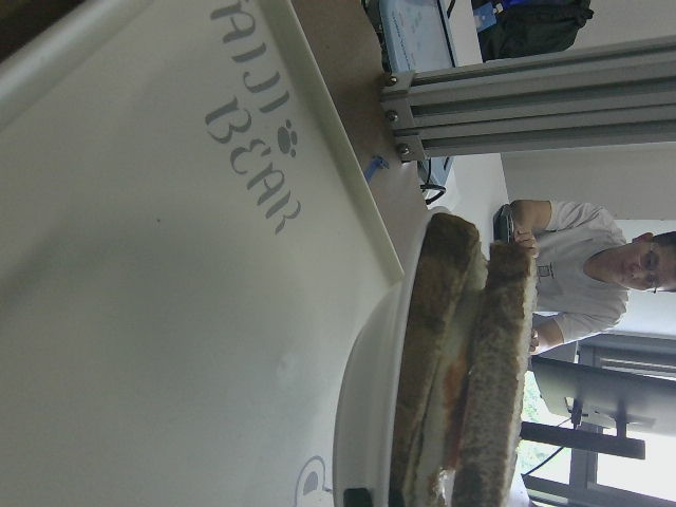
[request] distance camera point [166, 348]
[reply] 20.5 cm
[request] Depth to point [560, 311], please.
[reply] 172.9 cm
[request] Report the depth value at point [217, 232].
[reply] 22.9 cm
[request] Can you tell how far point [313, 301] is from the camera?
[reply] 30.5 cm
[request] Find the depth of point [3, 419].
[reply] 14.8 cm
